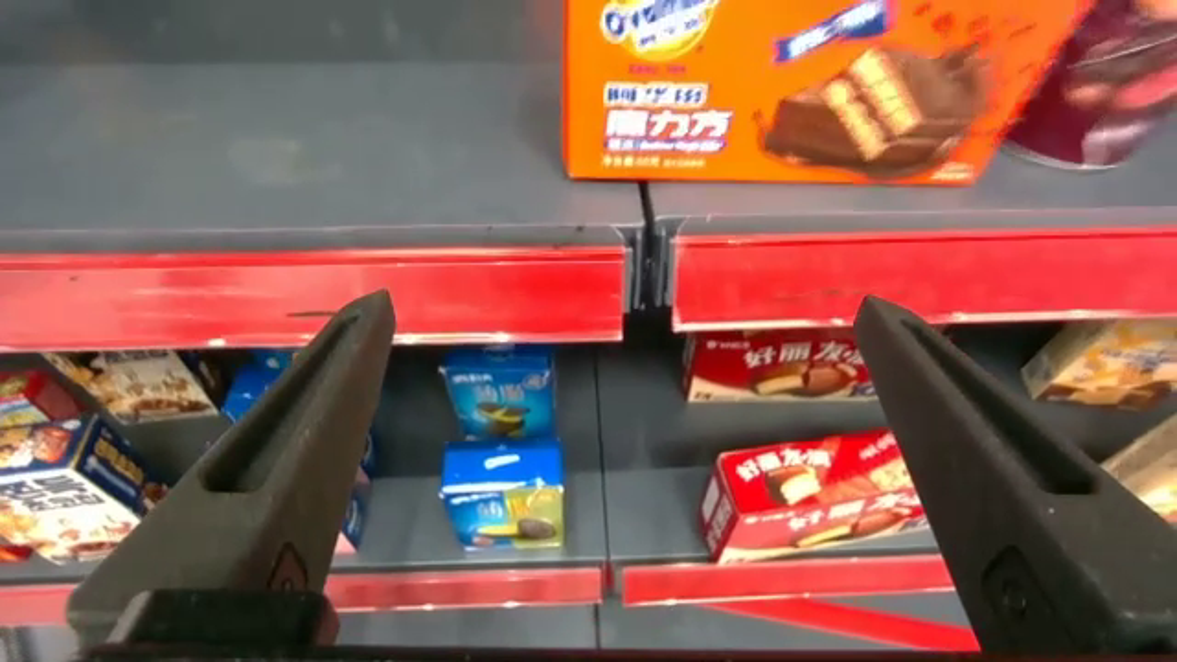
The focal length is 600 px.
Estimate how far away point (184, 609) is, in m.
0.060
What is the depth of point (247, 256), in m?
0.236
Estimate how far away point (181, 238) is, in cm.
23.8
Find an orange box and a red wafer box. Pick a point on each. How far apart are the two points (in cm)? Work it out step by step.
Orange box: at (769, 91), depth ~ 22.3 cm
Red wafer box: at (802, 495), depth ~ 48.2 cm
Offset in the image plane ~ 24.7 cm
Depth offset = 48.2 - 22.3 = 25.9 cm
Total distance = sqrt(offset in the image plane**2 + depth offset**2) = sqrt(24.7**2 + 25.9**2) = 35.8 cm
